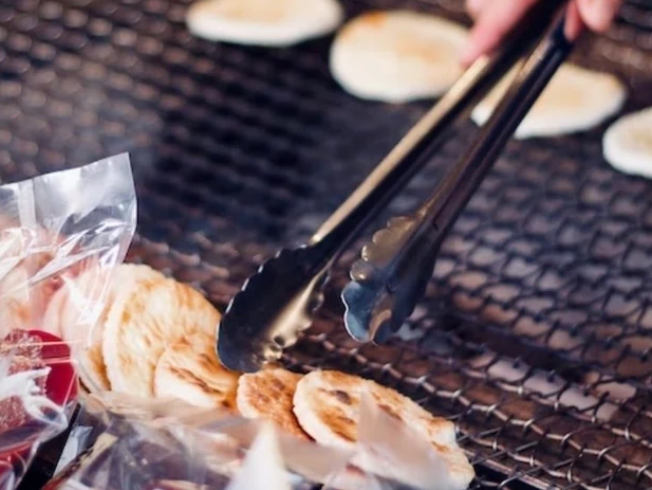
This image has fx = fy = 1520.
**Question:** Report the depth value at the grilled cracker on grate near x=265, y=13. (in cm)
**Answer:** approximately 92.3 centimetres

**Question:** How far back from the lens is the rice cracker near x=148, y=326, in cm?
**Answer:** approximately 64.4 centimetres

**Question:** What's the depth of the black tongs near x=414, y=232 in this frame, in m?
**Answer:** approximately 0.599 metres

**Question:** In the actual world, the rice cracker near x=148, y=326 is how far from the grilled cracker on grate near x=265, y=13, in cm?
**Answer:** approximately 32.8 centimetres

